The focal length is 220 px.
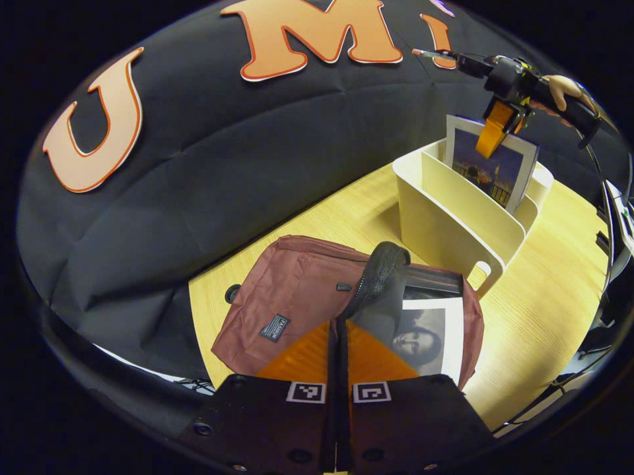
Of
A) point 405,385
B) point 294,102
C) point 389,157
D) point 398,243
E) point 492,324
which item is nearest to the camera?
point 405,385

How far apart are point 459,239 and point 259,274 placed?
326mm

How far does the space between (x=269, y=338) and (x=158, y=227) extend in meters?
0.34

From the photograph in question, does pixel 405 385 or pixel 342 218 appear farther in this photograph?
pixel 342 218

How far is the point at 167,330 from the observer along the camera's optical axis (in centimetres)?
46.1

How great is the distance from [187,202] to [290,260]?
25.1cm

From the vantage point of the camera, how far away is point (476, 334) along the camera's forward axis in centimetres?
20.9

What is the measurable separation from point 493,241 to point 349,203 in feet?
1.22

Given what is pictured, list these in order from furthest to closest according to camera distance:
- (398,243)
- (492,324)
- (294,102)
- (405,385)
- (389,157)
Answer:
(389,157) → (398,243) → (294,102) → (492,324) → (405,385)

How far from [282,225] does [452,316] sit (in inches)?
18.03

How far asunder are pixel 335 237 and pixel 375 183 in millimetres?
232

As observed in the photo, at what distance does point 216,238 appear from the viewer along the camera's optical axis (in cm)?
46.6

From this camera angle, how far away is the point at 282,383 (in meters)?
0.07

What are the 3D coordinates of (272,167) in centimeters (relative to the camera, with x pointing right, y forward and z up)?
(-9.5, 41.4, 16.7)

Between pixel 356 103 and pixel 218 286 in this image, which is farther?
pixel 218 286

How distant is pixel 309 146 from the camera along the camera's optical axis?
417mm

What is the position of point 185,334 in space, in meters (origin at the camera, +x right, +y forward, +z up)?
(-0.399, 0.479, -0.325)

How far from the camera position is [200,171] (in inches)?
13.23

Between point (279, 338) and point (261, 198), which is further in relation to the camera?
point (261, 198)

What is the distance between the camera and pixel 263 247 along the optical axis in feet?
1.72

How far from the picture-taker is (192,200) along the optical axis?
1.208 feet

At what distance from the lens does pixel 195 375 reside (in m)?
0.46

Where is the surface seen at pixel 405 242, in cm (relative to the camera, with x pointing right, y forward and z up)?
(18.9, 42.2, -1.1)
